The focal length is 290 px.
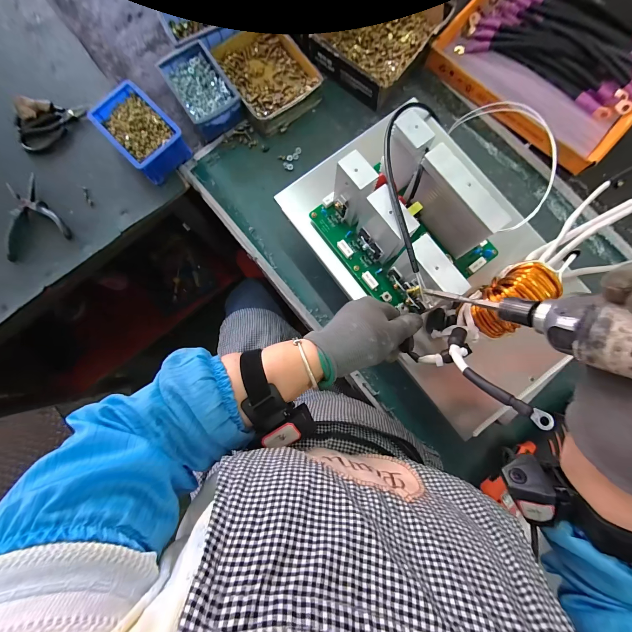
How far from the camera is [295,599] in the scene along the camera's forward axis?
14.1cm

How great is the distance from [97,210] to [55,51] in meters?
0.36

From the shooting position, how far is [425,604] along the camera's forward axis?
0.504ft

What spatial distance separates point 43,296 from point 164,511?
0.53 meters

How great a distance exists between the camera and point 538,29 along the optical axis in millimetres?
509

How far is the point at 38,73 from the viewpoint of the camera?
56.4 centimetres

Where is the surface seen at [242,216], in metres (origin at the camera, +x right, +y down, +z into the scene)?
(-0.132, -0.179, 0.516)

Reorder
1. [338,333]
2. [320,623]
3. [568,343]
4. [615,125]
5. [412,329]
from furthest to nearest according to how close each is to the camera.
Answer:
[615,125]
[412,329]
[338,333]
[568,343]
[320,623]

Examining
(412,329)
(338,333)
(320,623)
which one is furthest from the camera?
(412,329)

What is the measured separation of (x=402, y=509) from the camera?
0.21 metres

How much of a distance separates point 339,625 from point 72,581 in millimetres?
131

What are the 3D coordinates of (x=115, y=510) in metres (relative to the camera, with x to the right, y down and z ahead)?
(-0.125, 0.121, 0.179)

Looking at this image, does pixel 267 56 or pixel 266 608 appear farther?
pixel 267 56

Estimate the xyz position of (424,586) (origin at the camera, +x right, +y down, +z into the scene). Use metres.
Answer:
(0.062, 0.154, 0.164)

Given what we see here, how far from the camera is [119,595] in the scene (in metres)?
0.14

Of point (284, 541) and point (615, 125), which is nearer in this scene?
point (284, 541)

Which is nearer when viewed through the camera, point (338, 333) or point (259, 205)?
point (338, 333)

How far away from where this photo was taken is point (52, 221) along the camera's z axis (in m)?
0.52

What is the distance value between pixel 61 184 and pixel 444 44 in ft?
2.47

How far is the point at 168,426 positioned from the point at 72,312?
108.9cm

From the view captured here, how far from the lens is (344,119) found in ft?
1.79

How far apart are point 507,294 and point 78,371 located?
1338 millimetres

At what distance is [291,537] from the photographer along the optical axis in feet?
0.54
